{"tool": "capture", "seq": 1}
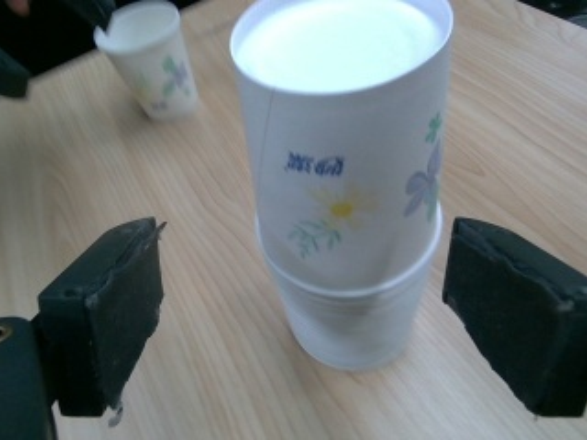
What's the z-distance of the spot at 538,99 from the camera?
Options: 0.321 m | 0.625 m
0.321 m
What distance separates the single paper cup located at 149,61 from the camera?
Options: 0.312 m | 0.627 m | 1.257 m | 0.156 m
0.312 m
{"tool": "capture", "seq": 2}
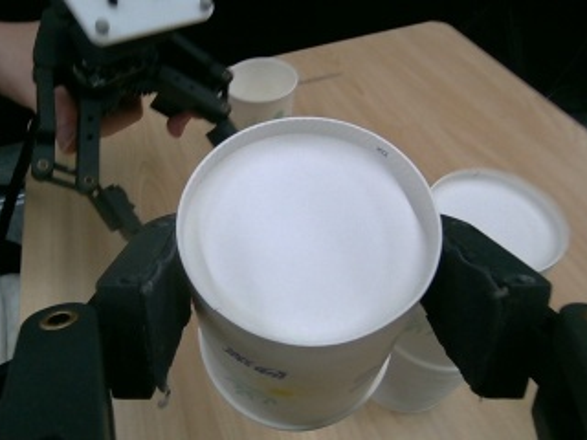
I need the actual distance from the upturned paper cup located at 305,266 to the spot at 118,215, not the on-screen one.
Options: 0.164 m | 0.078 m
0.164 m
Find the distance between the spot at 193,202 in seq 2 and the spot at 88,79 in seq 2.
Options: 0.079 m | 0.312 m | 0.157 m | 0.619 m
0.157 m
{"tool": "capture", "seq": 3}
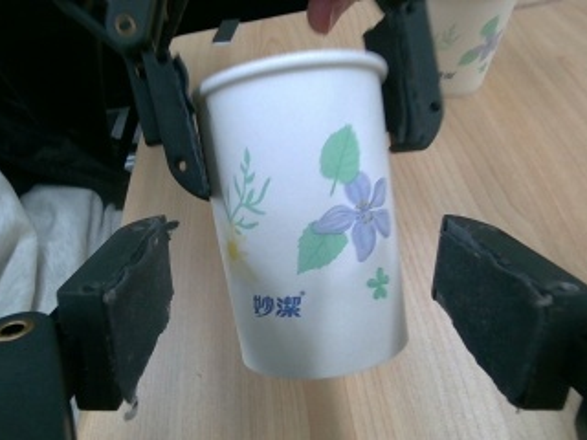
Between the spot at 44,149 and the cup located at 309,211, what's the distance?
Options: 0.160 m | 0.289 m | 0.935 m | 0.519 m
0.289 m
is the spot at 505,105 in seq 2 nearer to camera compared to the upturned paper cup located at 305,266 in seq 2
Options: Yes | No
No
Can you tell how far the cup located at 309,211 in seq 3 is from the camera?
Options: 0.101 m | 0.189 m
0.101 m
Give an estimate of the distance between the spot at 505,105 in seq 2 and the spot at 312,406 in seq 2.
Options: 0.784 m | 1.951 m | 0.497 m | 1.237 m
0.497 m
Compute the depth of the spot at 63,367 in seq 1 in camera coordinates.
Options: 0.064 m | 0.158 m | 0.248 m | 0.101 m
0.064 m
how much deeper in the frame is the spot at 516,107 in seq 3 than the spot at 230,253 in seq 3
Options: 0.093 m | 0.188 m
0.188 m
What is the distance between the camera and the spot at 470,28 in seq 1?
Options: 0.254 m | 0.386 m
0.386 m
